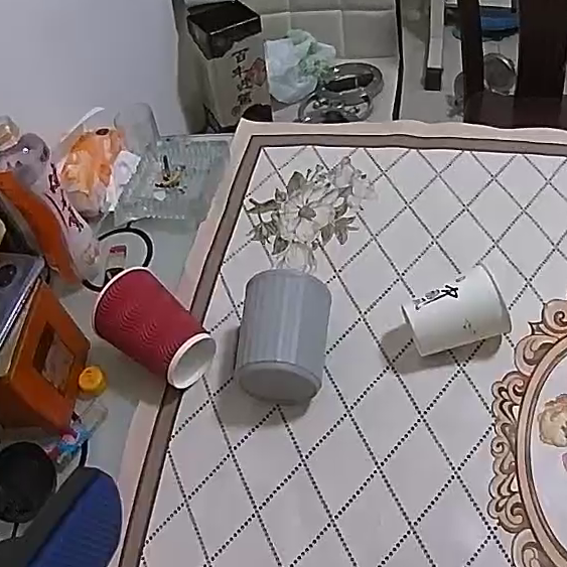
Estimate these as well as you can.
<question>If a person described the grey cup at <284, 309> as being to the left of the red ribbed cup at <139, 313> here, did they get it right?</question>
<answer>no</answer>
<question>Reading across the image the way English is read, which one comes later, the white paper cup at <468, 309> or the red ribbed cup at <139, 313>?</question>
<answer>the white paper cup</answer>
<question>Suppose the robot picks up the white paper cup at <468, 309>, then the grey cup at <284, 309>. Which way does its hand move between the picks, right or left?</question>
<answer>left</answer>
